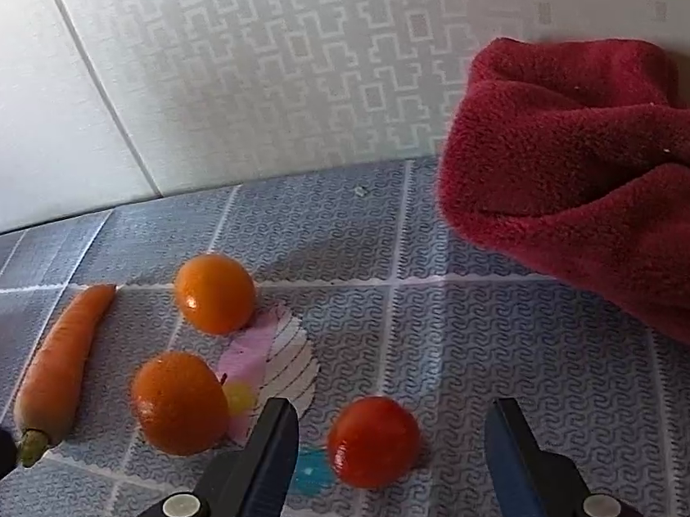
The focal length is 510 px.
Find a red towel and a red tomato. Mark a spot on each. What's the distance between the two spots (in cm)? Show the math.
Red towel: pixel (571, 160), depth ≈ 16.0 cm
Red tomato: pixel (376, 441), depth ≈ 15.0 cm
Difference in the image plane ≈ 11.1 cm
Depth difference = 16.0 - 15.0 = 1.0 cm
Total distance = √(difference in the image plane² + depth difference²) = √(11.1² + 1.0²) = 11.1 cm
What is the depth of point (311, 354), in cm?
20.3
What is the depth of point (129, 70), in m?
0.251
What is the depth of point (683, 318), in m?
0.151
